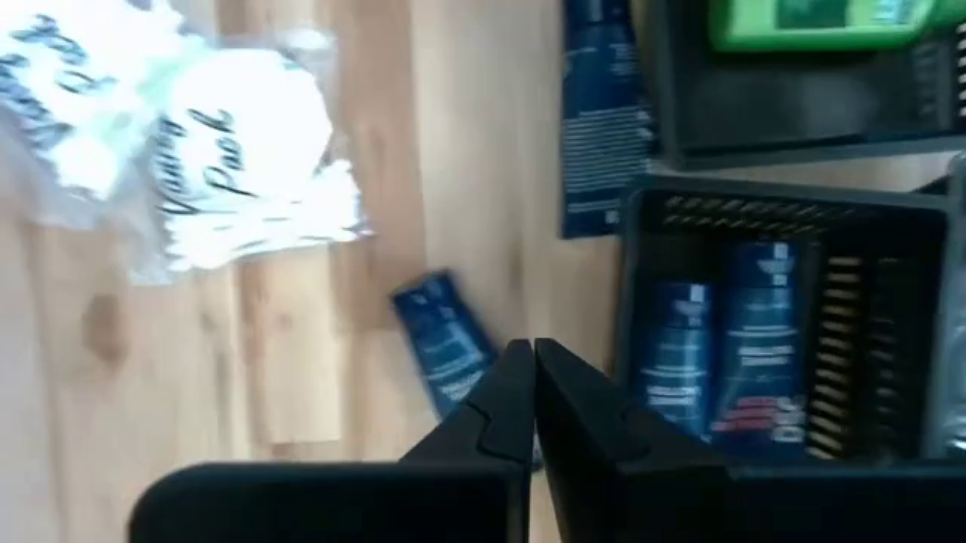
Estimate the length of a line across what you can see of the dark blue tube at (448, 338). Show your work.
Actual span: about 3.0 cm
Opposite edges: (415, 358), (479, 321)
Span in the image = sqrt((479 - 415)^2 + (358 - 321)^2) = 74 px
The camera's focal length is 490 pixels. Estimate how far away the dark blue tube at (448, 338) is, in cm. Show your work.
Distance from the camera = focal length * actual span / span in the image = 490 * 3.0 / 74 = 19.9 cm
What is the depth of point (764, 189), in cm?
15.8
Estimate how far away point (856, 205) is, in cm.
15.9
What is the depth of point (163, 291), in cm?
21.9
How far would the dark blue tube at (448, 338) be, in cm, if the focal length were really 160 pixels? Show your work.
Distance from the camera = focal length * actual span / span in the image = 160 * 3.0 / 74 = 6.5 cm
